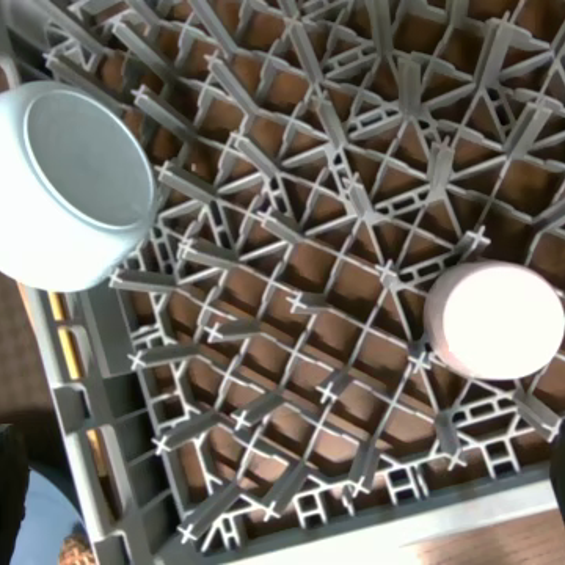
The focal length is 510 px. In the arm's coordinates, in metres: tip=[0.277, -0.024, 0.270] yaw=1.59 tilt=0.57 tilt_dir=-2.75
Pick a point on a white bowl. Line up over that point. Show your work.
White bowl: at (41, 170)
Where the gripper would land: (383, 364)
Gap right in the image ≈ -0.150 m
Gap up in the image ≈ 0.100 m
Image right, in the arm's axes = (cos(yaw), sin(yaw)) = (cos(1.59), sin(1.59)) = (-0.019, 1.000)
Image up, in the arm's axes = (-sin(yaw), cos(yaw)) = (-1.000, -0.019)
Move = gap right × image right + gap up × image up = -0.150 × (-0.019, 1.000) + 0.100 × (-1.000, -0.019) = (-0.097, -0.152) m
Goal = tip + move = (0.277, -0.024) + (-0.097, -0.152) = (0.180, -0.176) m
Length of the move = √((-0.097)² + (-0.152)²) = 0.180 m
Lined up to begin with (within 0.02 m)? 0.180 ≥ 0.02, so no
